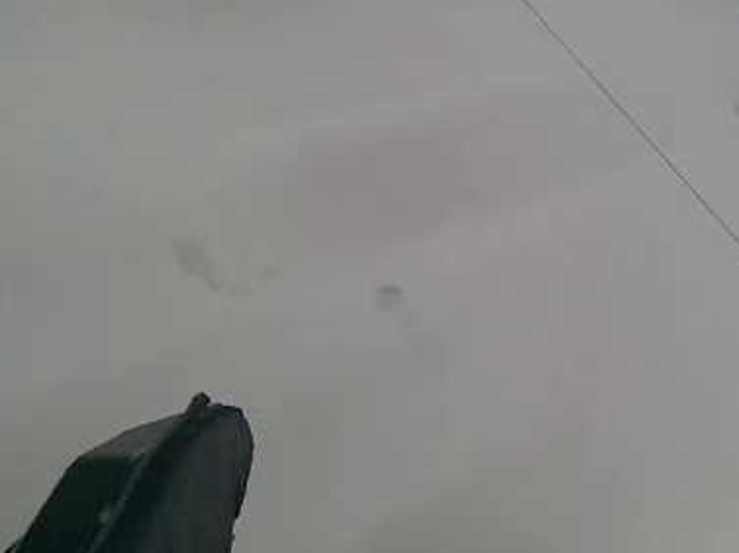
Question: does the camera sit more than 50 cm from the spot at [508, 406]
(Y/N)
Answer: N

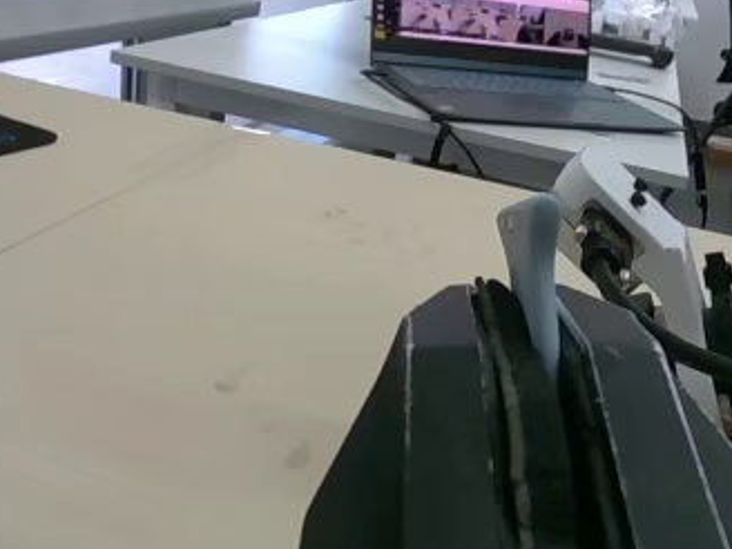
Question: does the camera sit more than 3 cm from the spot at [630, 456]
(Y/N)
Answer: Y

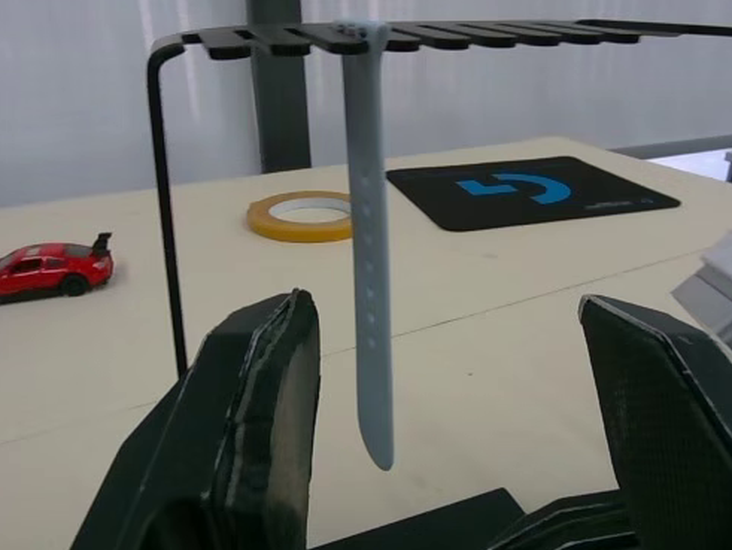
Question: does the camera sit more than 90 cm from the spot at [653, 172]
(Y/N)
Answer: N

